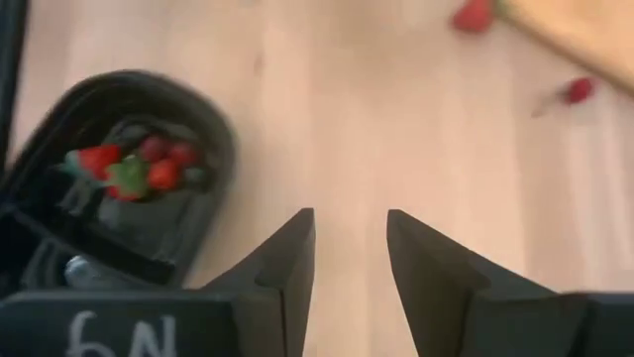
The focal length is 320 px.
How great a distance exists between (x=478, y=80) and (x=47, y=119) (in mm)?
370

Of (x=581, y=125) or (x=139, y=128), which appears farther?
(x=581, y=125)

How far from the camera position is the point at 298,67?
1.004 feet

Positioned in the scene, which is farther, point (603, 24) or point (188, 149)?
point (603, 24)

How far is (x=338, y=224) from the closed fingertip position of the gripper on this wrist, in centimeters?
17.5

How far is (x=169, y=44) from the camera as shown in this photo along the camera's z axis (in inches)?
12.10

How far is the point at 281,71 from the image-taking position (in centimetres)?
30.5

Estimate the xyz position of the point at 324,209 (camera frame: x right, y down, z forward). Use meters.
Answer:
(0.008, 0.027, 0.285)

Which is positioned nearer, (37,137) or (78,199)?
(37,137)

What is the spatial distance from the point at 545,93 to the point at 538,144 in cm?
5.2

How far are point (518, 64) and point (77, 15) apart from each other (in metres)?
0.43

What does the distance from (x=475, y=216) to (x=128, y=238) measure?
0.30 m

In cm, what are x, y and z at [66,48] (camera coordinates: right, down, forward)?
(-23.9, -12.6, 30.5)

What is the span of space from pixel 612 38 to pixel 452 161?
19.3 centimetres

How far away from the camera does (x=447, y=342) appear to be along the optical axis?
65mm

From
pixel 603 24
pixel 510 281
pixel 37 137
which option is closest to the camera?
pixel 510 281

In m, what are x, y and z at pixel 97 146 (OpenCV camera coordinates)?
(-0.186, -0.028, 0.271)

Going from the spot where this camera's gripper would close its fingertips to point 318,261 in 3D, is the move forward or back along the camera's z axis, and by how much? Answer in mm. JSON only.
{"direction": "forward", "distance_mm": 168}

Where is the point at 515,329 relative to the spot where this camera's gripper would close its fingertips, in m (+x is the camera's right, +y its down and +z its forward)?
(0.019, 0.004, -0.062)

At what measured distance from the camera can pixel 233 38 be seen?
31.0 cm

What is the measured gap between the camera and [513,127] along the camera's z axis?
0.30 metres

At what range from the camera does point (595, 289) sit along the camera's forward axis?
27.9 cm

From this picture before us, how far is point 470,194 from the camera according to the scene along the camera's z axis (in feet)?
0.95

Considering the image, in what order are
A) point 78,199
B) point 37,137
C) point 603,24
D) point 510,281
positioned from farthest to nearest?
point 603,24 > point 78,199 > point 37,137 > point 510,281

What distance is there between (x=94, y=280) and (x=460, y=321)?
29.6 cm

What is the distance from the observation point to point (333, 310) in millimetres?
271

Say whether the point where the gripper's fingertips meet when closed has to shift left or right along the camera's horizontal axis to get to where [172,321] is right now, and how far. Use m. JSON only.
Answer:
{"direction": "left", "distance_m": 0.026}
